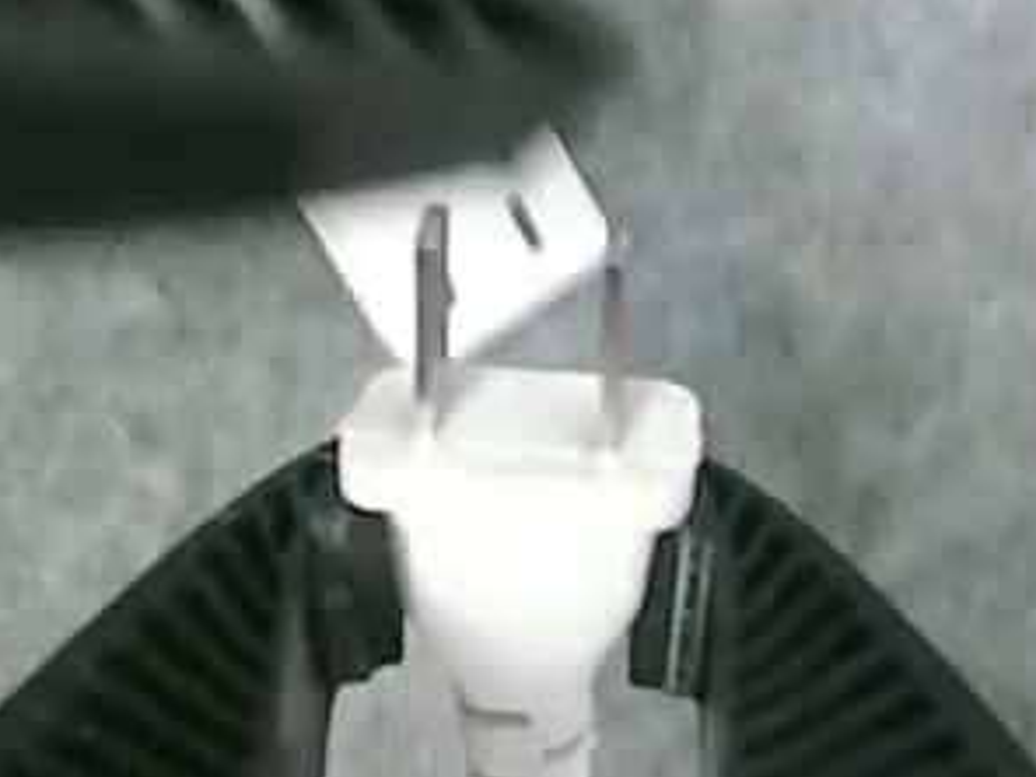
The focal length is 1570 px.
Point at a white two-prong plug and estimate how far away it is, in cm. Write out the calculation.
Pixel: (526, 488)
Edges: (340, 464), (645, 570)
Span in pixels = √((645 − 340)² + (570 − 464)²) = 323 px
Physical span ≈ 2.4 cm
Depth = focal length × physical span ÷ span in pixels = 1570 × 2.4 ÷ 323 = 11.7 cm
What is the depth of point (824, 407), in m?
0.221
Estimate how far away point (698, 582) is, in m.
0.117
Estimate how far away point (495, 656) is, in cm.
12.2
